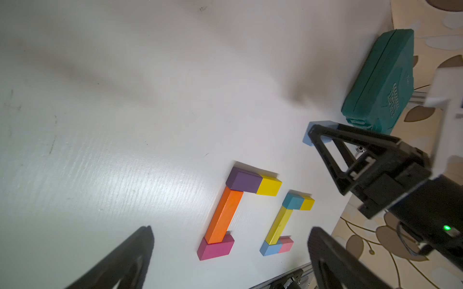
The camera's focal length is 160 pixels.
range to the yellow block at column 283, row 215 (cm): 36
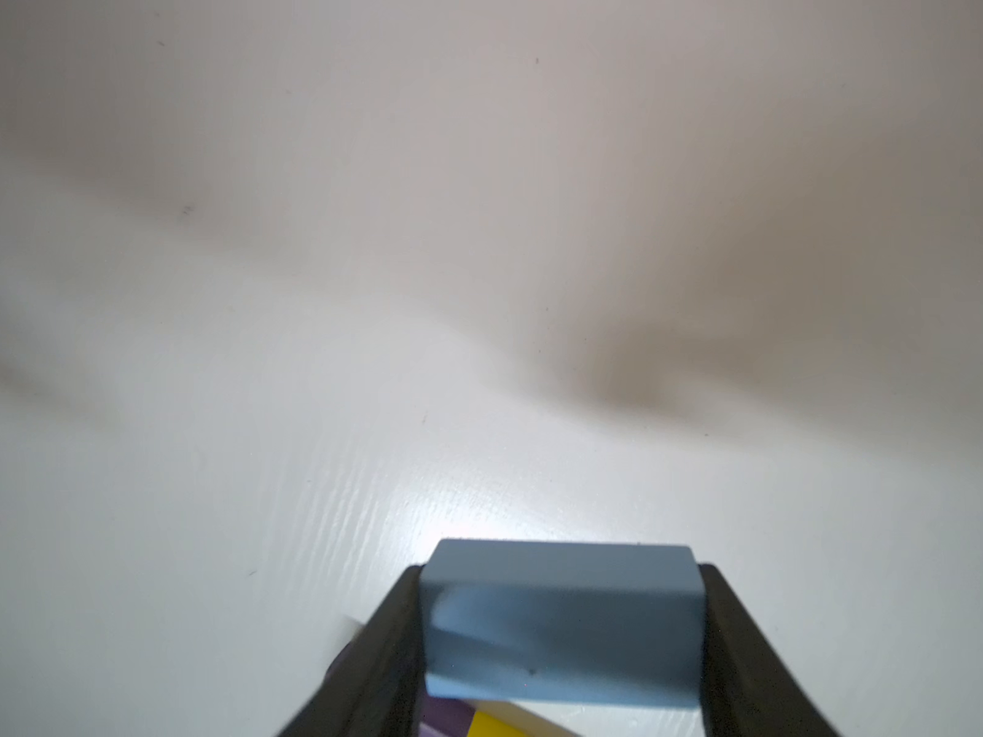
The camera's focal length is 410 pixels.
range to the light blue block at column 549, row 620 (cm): 8
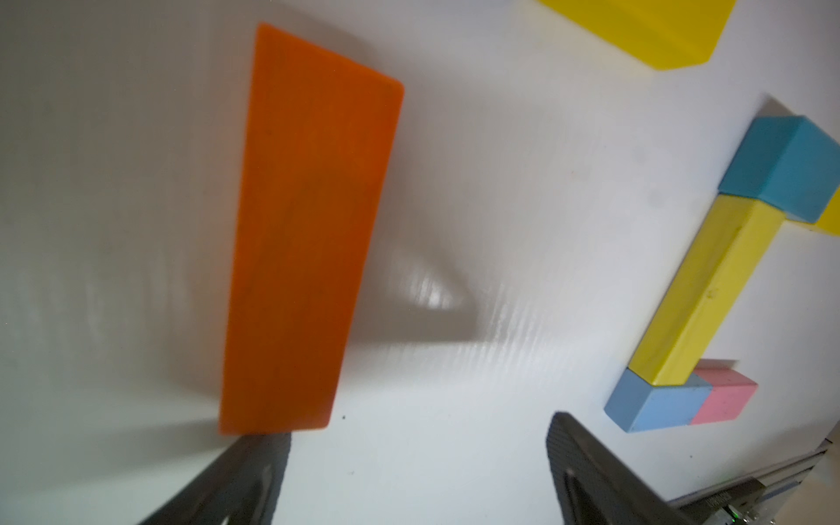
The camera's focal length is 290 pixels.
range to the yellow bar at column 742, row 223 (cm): 12
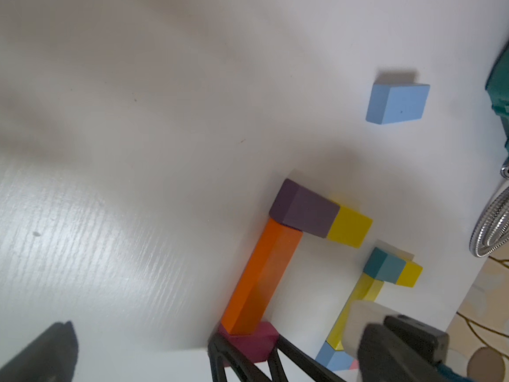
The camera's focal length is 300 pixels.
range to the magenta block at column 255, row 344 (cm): 24
